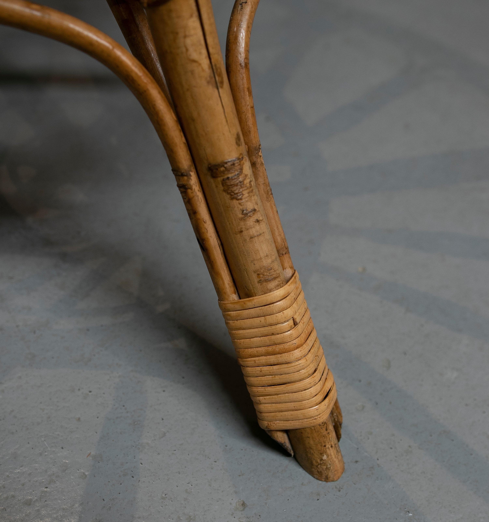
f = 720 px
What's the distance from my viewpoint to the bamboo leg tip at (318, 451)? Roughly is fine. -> 44 cm
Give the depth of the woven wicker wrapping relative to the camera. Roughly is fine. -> 42 cm
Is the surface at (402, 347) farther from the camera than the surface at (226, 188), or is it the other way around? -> the surface at (402, 347)
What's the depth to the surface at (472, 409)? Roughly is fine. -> 49 cm
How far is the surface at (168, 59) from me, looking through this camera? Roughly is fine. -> 37 cm
